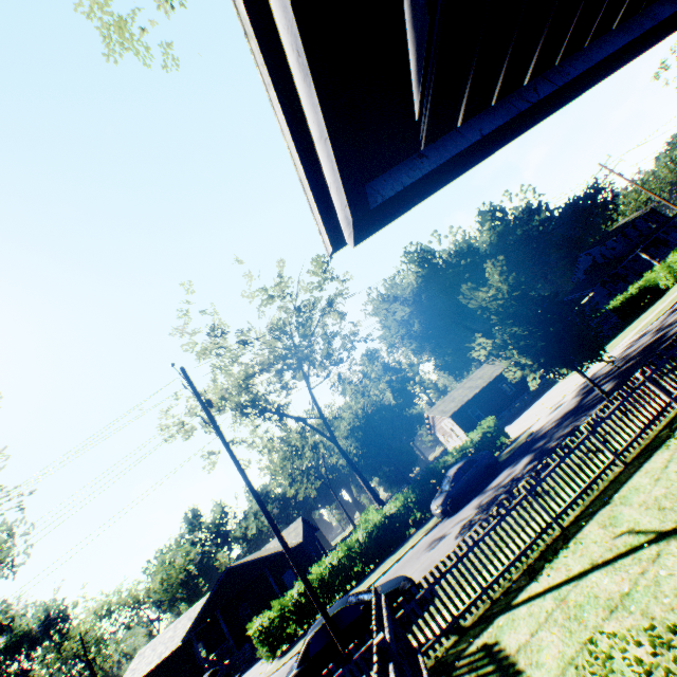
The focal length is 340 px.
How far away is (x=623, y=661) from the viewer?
4.42 metres

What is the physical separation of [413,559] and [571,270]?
8022 cm

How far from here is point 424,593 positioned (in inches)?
324

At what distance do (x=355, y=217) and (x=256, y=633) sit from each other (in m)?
27.2

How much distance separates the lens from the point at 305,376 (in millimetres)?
28516

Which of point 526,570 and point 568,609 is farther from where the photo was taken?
point 526,570

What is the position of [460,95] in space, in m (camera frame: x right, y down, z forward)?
(0.56, -1.11, 1.55)

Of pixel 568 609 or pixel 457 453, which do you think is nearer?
pixel 568 609

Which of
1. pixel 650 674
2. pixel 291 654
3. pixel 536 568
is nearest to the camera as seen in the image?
pixel 650 674

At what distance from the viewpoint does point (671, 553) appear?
535 cm

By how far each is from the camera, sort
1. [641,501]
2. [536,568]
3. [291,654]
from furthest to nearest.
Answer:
[291,654]
[536,568]
[641,501]

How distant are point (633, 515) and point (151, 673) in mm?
43573

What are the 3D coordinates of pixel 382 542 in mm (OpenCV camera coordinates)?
(2940, 13639, 22672)

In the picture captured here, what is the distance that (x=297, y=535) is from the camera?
35.5 m

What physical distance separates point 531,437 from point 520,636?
16.9 metres

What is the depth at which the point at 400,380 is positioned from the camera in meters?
78.4

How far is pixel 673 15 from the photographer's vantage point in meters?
1.98

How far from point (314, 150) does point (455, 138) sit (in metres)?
0.77

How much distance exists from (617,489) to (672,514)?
2.33 meters

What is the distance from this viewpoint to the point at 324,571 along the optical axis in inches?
904

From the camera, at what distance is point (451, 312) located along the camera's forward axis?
6569 centimetres

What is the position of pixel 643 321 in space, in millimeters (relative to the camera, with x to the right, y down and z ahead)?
(24469, -1399, 27141)
